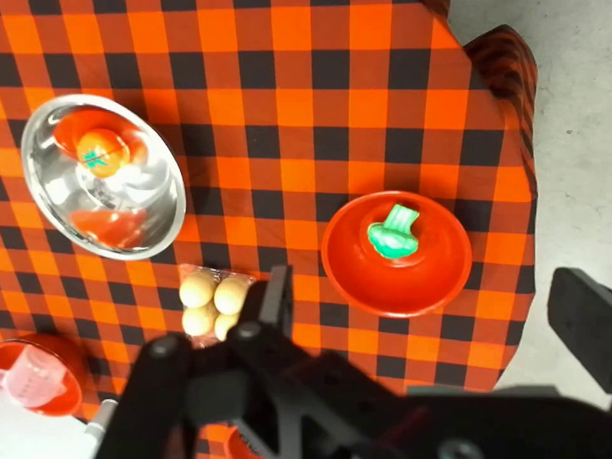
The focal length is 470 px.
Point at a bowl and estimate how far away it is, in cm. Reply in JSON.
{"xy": [387, 289], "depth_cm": 56.9}
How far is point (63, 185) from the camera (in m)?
0.552
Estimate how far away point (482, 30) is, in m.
1.125
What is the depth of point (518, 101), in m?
0.541
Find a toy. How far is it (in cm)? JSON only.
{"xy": [395, 240], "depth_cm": 51.2}
